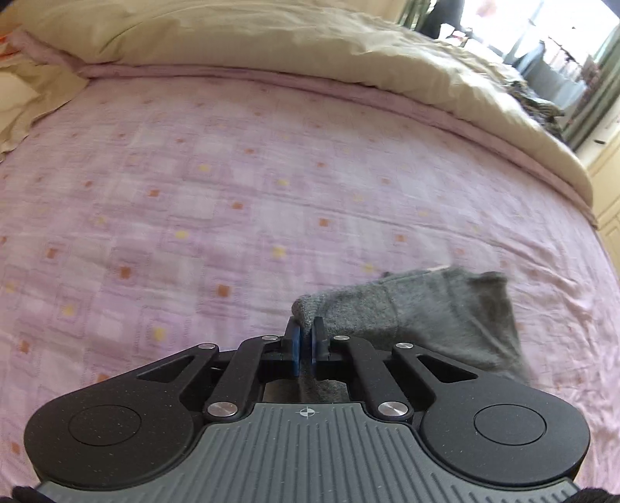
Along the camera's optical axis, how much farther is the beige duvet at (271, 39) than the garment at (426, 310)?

Roughly 0.175 m.

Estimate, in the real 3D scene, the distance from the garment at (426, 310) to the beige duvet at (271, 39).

Roughly 0.438 m.

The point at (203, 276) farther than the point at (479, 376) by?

Roughly 0.145 m.

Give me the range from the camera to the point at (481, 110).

Roughly 0.453 m.

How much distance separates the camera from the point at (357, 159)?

Roughly 0.342 m.

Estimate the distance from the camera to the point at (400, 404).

Roughly 0.062 m.

